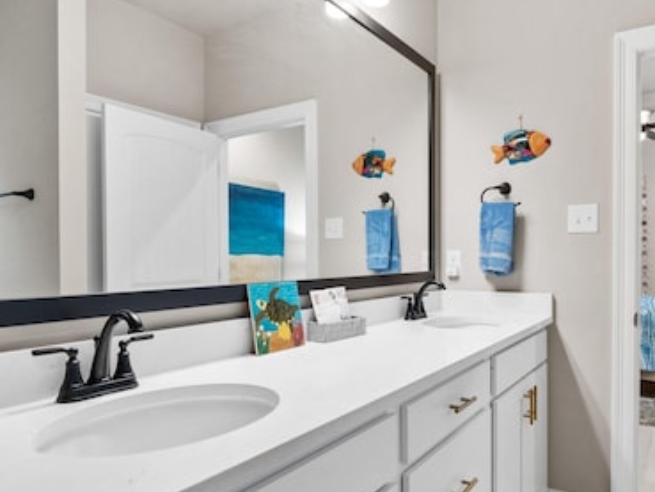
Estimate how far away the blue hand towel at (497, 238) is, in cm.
219.3
